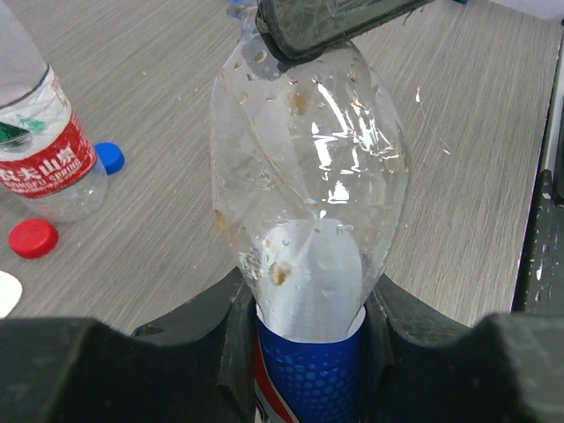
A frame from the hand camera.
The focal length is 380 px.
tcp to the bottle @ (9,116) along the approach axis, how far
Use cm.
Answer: 10.2
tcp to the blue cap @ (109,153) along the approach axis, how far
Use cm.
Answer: 18.0
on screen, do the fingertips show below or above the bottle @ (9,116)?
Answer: Below
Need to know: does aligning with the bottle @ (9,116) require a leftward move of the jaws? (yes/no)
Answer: Yes
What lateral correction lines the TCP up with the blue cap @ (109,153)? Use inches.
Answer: left 7.1
